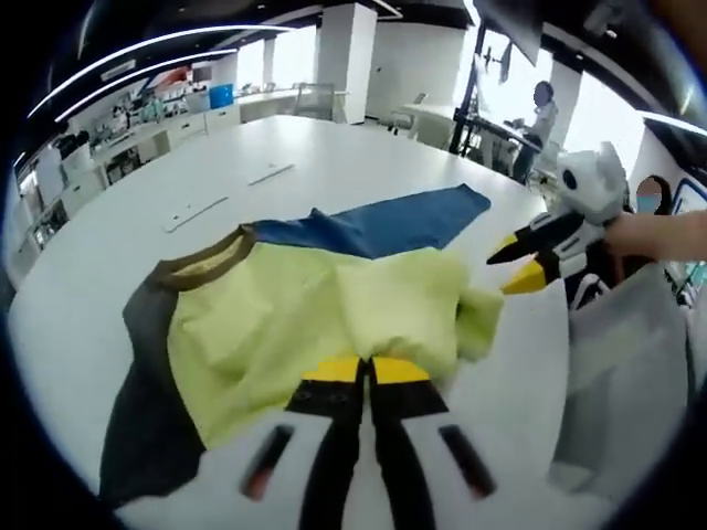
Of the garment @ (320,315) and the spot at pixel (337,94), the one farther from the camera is the spot at pixel (337,94).
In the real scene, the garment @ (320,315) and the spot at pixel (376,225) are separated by 6.8 inches, point to point.
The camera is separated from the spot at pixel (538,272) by 6.9 inches.
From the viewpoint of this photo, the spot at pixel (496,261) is 9.6 inches away.
